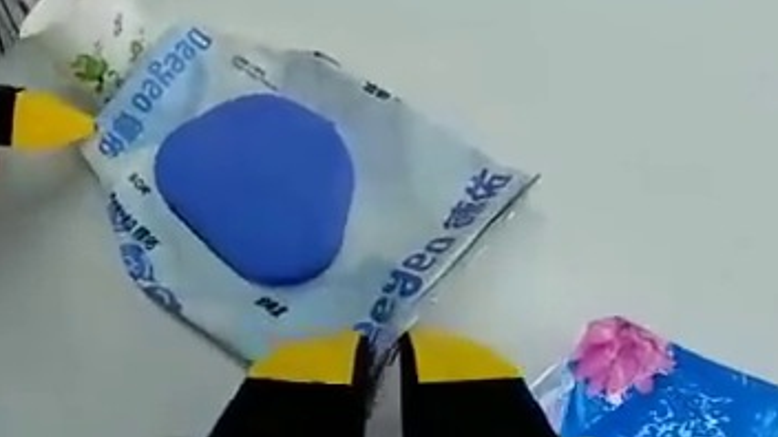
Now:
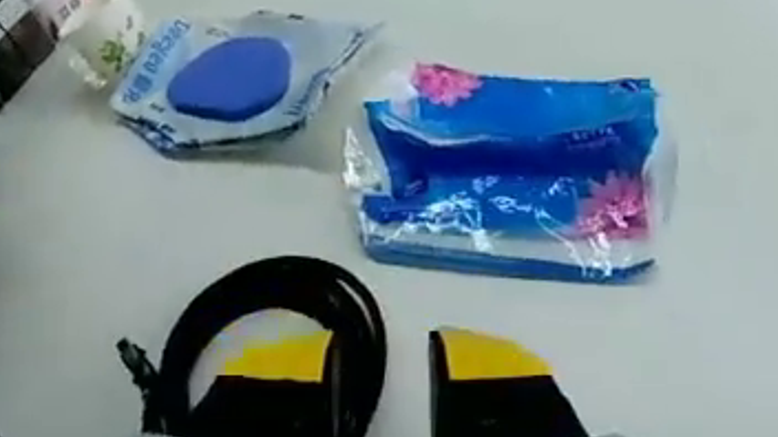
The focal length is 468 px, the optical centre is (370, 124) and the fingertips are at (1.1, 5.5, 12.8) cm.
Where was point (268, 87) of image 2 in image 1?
[309, 218]
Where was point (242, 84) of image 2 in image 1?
[264, 197]
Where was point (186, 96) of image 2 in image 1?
[176, 187]
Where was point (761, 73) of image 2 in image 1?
out of view
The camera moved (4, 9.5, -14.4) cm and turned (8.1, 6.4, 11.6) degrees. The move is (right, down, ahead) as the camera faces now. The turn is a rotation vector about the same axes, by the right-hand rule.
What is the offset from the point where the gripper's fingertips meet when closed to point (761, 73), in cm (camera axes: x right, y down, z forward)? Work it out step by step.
In image 1: out of view, so can't triangulate
Depth by eye ≈ 19.0 cm
Right of the camera ≈ 21.6 cm
Down from the camera ≈ -2.8 cm
Offset = (right, down, depth) − fingertips = (21.6, -2.8, 19.0) − (1.1, 5.5, 12.8) = (20.5, -8.3, 6.2) cm
If I closed now, would that point be between the fingertips? no
